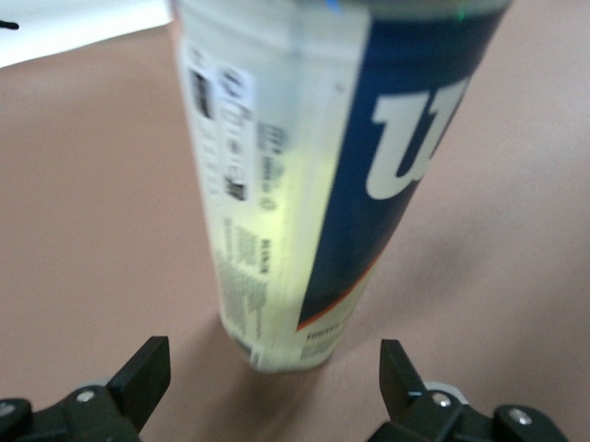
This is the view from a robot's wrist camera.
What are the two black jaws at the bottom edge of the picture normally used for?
gripping objects
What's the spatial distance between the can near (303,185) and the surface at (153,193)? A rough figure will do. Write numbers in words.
two hundred thirty-four millimetres
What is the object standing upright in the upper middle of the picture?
a clear tennis ball can
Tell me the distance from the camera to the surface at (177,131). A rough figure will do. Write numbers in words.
three hundred forty millimetres
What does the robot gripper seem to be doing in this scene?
reaching to grasp a container
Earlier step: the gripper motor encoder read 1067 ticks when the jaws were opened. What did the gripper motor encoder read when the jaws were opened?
1067 ticks
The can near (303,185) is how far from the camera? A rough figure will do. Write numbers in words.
ninety millimetres
